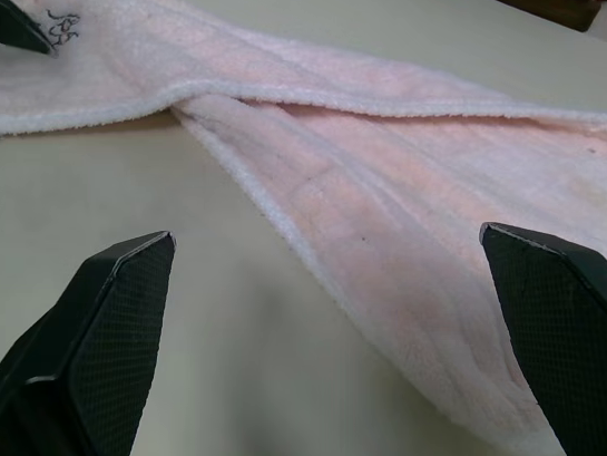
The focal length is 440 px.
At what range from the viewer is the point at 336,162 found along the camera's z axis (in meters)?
0.202

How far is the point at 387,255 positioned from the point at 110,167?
130mm

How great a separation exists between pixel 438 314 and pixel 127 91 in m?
0.186

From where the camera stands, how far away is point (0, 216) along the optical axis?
174 millimetres

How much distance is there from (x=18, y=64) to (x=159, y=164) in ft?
0.390

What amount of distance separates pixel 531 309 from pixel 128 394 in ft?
0.242

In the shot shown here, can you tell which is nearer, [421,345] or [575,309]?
[575,309]

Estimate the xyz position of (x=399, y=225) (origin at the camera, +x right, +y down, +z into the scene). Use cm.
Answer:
(3.9, -0.1, 18.1)

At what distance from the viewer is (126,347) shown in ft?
0.237

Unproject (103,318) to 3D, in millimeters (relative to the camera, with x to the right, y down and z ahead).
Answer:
(-30, 13, 64)

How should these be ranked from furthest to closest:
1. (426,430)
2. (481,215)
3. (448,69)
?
(448,69), (481,215), (426,430)

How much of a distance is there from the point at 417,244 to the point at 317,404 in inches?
2.92

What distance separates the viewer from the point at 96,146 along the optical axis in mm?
206

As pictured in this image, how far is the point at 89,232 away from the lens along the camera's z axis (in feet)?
0.566

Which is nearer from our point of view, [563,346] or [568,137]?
[563,346]

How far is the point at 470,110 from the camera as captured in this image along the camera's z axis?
24.7cm

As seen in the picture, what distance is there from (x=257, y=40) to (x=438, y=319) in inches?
8.05

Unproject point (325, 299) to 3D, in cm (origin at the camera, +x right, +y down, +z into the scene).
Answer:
(0.8, 2.6, 15.9)

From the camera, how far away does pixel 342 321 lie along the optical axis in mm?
154

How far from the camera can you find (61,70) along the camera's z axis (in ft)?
0.773

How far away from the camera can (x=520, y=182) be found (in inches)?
8.44

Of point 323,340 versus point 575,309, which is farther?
point 323,340

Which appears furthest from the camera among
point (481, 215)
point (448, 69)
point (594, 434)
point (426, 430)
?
point (448, 69)
